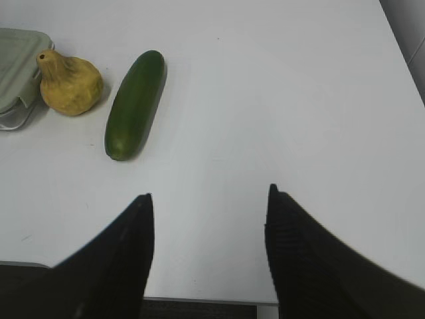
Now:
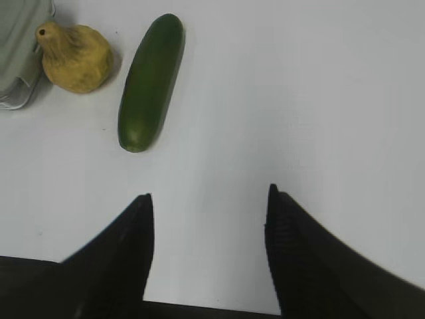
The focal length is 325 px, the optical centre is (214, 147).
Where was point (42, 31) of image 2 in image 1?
[42, 56]
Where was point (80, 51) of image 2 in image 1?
[74, 74]
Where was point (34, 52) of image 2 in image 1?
[34, 78]
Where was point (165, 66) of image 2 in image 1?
[149, 89]
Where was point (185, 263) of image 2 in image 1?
[167, 259]
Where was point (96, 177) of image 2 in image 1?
[83, 186]
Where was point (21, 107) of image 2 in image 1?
[17, 128]
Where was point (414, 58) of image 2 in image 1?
[365, 80]
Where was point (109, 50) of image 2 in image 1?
[99, 77]
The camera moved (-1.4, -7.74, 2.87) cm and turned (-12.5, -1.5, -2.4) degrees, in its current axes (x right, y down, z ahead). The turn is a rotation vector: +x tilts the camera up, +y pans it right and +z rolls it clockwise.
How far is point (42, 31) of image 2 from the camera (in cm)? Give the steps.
Match in image 1: (42, 56)
Lens distortion: small
Without the rotation = (42, 56) rotated by (12.5, 1.5, 2.4) degrees = (43, -33)
Parallax in y = -33 − 31 = -64 px
Pixels from centre = -33 − 147 = -180 px
Depth = (focal length × move down − pixels from centre × move ahead) ÷ parallax = (325 × (-7.74) − (-180) × 2.87) ÷ (-64) = (-2515.5 − (-516.6)) ÷ (-64) = -1998.9 ÷ (-64) = 31.2 cm
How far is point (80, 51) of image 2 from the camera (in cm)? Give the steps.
Match in image 1: (74, 74)
Lens distortion: small
Without the rotation = (74, 74) rotated by (12.5, 1.5, 2.4) degrees = (78, -11)
Parallax in y = -11 − 51 = -62 px
Pixels from centre = -11 − 147 = -158 px
Depth = (focal length × move down − pixels from centre × move ahead) ÷ parallax = (325 × (-7.74) − (-158) × 2.87) ÷ (-62) = (-2515.5 − (-453.46)) ÷ (-62) = -2062.04 ÷ (-62) = 33.3 cm
